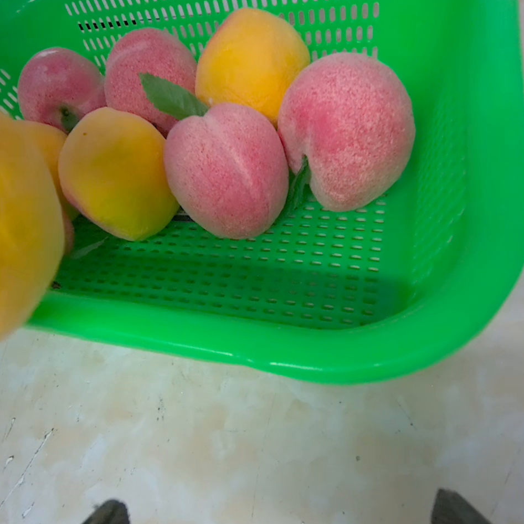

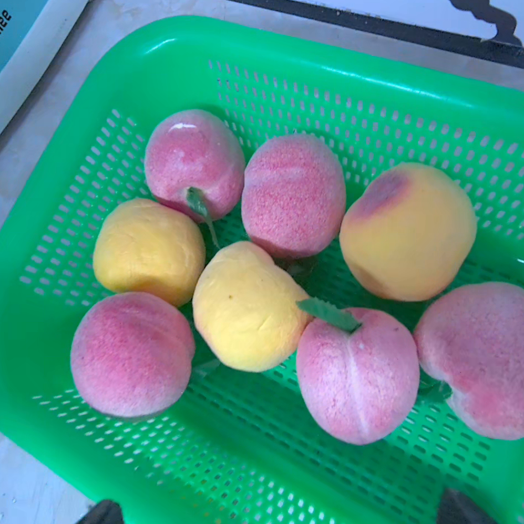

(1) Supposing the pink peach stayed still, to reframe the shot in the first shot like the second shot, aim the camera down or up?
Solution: up
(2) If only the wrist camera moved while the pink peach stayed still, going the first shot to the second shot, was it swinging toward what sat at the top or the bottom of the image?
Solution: the top
